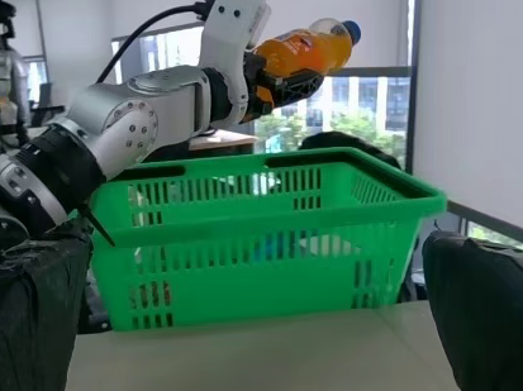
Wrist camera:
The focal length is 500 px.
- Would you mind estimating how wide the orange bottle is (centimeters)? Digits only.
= 4.4
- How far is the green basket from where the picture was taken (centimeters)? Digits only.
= 52.4
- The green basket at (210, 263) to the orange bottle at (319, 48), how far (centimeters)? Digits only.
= 23.7
